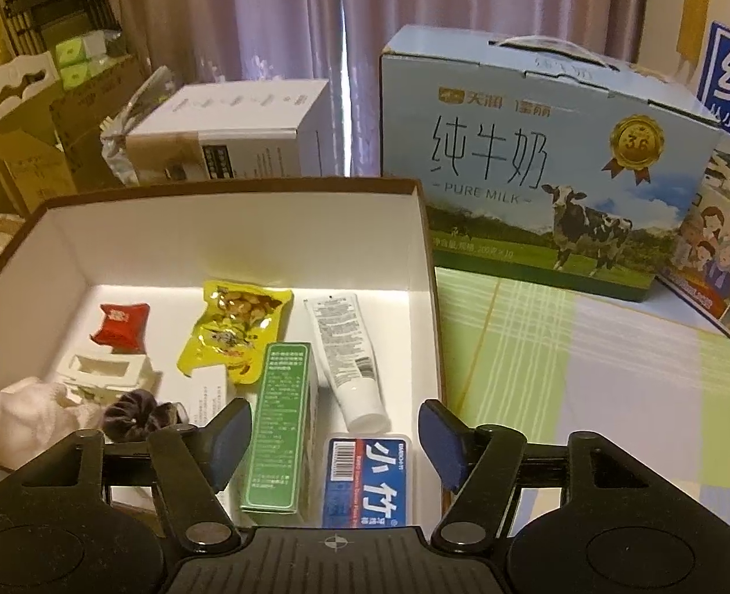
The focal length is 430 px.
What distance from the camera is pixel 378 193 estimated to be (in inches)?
12.03

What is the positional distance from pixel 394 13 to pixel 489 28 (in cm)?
26.9

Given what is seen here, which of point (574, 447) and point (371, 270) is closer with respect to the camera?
point (574, 447)

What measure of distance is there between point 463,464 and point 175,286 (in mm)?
358

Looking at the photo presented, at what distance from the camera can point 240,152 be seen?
34.7cm

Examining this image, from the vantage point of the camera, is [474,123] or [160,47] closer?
[474,123]

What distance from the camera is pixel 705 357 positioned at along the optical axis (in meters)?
0.318

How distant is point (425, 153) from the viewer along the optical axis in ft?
1.051

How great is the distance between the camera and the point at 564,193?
1.023 ft

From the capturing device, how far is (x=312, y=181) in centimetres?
30.2

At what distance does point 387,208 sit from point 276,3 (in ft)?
3.657

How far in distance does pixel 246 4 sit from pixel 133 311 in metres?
1.162

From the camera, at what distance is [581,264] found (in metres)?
0.355

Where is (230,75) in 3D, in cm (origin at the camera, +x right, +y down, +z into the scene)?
(-43.3, -73.5, 125.6)

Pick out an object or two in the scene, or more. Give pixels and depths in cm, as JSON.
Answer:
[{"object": "white tube", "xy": [342, 344], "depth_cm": 32.9}, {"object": "checked cloth", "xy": [598, 396], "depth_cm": 30.2}, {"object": "blue carton", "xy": [366, 478], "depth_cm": 23.6}, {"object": "green carton", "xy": [281, 414], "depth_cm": 24.3}]

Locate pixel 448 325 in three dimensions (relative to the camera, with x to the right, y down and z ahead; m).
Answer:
(0.069, 0.023, 0.356)

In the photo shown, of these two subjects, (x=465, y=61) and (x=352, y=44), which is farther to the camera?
(x=352, y=44)

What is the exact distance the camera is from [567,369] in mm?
321
